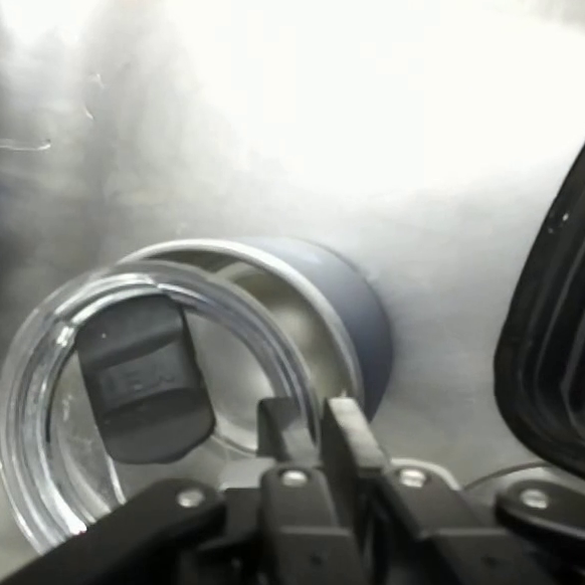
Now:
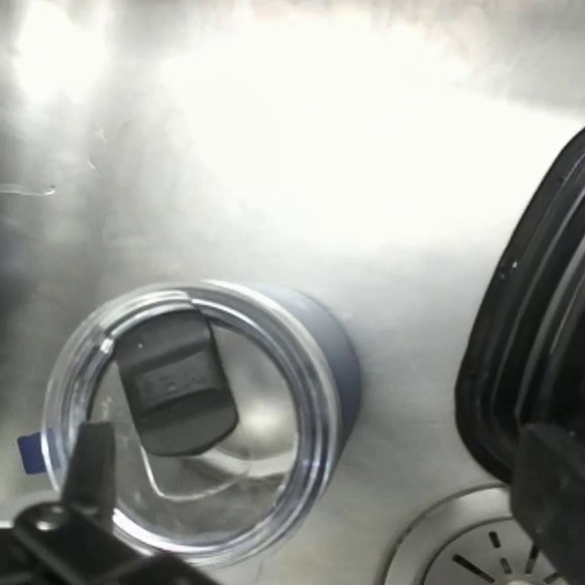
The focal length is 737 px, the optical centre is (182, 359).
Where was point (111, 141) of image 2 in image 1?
[109, 86]
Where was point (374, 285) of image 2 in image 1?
[403, 243]
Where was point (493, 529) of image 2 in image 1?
hidden
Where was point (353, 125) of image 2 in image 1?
[379, 59]
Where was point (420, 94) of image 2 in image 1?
[457, 21]
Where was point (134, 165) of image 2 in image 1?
[135, 114]
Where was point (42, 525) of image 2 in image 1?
on the gripper
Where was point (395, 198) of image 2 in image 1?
[428, 143]
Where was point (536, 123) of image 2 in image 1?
out of view
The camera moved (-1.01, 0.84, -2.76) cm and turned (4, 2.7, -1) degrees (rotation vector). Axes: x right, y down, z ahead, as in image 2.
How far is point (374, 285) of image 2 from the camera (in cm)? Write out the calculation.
In image 1: (403, 243)
Lens distortion: small
Without the rotation = (403, 243) rotated by (-4, -2.7, 1) degrees = (365, 300)
Parallax in y = 300 − 285 = 15 px
Pixels from centre = 300 − 359 = -59 px
Depth = (focal length × move down − pixels from centre × move ahead) ÷ parallax = (737 × 0.84 − (-59) × (-2.76)) ÷ 15 = (619.08 − 162.84) ÷ 15 = 456.24 ÷ 15 = 30.4 cm
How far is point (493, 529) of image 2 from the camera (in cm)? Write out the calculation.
In image 1: hidden, so can't triangulate
Estimated depth ≈ 30.7 cm
